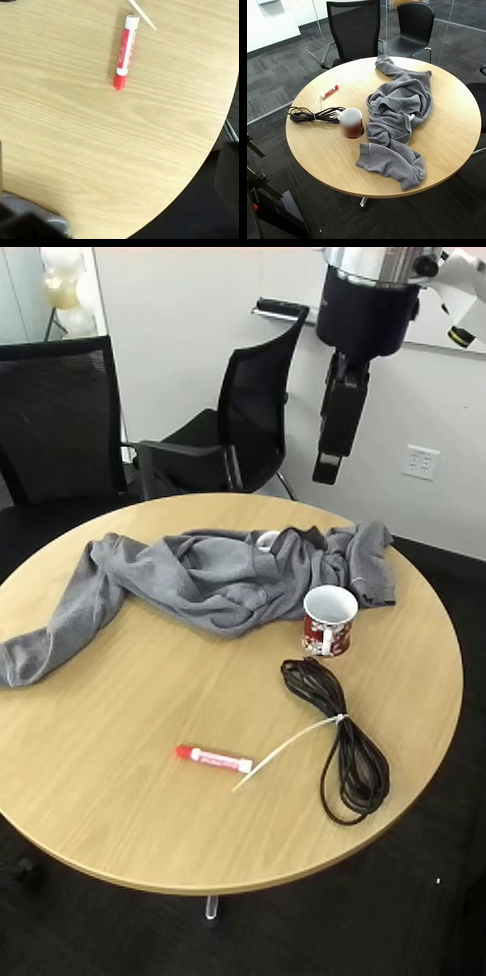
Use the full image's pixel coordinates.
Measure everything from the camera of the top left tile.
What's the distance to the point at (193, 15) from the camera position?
63.8 cm
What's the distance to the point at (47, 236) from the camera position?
9.0 cm
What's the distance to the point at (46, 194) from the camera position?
75.3 cm
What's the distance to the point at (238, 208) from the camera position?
15.8 cm
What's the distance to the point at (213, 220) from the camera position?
114.0 cm
